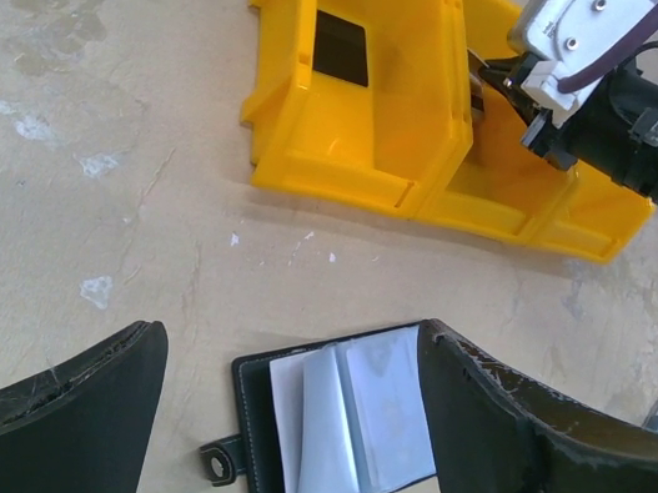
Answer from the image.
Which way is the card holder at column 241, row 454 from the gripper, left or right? left
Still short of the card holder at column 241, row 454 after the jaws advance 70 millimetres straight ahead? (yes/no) no
